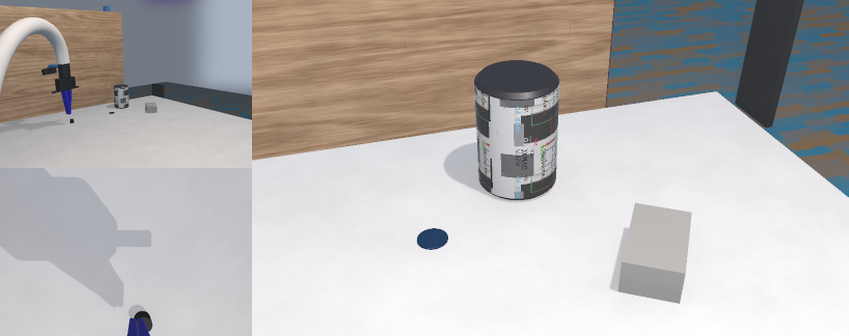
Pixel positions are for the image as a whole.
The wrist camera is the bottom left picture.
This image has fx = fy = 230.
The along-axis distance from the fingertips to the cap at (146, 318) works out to 25 mm.
